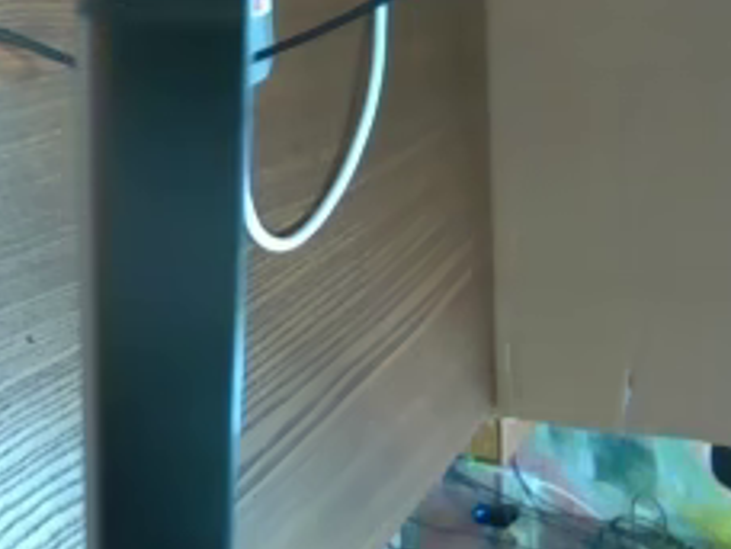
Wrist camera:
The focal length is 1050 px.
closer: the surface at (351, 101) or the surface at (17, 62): the surface at (17, 62)
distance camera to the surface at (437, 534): 2433 millimetres
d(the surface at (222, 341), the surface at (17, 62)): 373 millimetres
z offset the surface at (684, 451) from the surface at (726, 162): 1532 millimetres
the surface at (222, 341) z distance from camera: 58 millimetres
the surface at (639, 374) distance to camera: 893 millimetres
